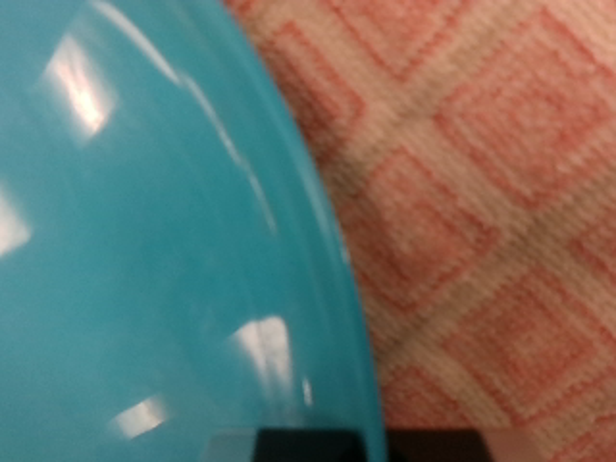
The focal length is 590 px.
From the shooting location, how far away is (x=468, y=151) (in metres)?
0.073

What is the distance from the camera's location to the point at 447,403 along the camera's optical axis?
8.0 centimetres

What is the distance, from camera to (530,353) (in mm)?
75

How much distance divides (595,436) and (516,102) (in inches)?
1.67

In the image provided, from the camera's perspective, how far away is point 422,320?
0.259 ft

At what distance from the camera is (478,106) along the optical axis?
0.072m

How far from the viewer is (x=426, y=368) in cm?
8.0

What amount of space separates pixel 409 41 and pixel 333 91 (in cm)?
1.1

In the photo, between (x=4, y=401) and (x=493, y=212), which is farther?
(x=4, y=401)

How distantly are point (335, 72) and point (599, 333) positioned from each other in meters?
0.046

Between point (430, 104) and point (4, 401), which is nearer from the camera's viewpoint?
point (430, 104)

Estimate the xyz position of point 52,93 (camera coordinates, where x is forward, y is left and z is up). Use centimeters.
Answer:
(8.4, 3.8, 1.9)

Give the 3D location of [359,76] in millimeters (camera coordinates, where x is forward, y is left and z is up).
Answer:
(76, -5, 20)

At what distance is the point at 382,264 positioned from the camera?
0.260 ft

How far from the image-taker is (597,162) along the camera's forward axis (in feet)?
0.223

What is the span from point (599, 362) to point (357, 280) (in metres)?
0.032

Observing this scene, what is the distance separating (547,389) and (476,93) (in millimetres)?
38

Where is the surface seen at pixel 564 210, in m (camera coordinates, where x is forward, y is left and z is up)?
(0.070, -0.029, 0.002)

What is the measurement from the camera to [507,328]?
7.6 cm
